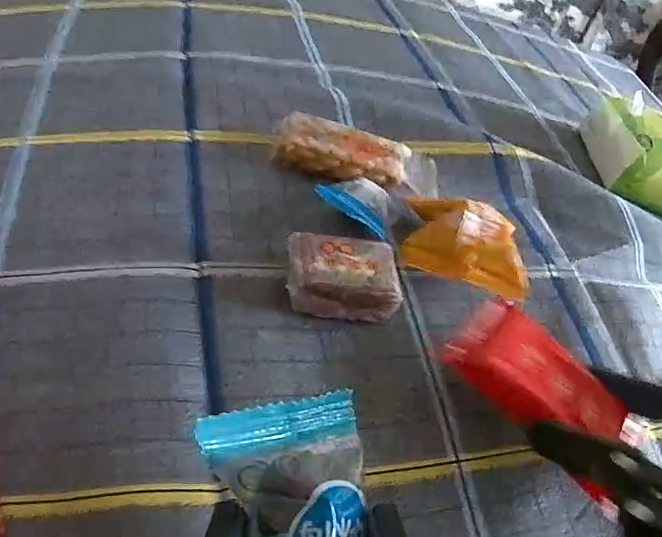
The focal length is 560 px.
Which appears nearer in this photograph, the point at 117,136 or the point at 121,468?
the point at 121,468

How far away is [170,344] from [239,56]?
27.0cm

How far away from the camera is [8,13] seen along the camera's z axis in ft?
1.337

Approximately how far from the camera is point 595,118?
0.459 metres

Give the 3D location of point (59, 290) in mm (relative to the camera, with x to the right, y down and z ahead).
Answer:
(-123, 7, 233)

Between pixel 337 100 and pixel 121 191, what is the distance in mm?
178

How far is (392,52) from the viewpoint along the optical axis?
48.9 cm

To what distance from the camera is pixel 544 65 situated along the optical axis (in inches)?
23.74

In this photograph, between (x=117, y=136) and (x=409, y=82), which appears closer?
(x=117, y=136)

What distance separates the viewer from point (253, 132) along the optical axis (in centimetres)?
34.6

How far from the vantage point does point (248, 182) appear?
0.311 m

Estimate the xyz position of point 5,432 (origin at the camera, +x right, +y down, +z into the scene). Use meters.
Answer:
(-0.127, 0.059, 0.184)

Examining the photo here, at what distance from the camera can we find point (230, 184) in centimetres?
30.8

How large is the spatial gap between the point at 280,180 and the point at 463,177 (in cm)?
13.0

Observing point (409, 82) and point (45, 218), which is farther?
point (409, 82)

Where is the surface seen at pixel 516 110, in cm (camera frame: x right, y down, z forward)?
(16.9, -14.9, 48.1)

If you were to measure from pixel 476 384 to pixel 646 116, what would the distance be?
13.25 inches

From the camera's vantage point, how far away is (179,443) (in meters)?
0.201

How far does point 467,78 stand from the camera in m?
0.494

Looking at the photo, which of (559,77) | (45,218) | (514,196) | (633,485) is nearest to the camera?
(633,485)

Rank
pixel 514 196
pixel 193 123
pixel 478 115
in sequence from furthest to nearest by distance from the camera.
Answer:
pixel 478 115 > pixel 514 196 > pixel 193 123

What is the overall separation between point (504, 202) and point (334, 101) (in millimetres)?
138

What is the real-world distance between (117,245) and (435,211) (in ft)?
0.556
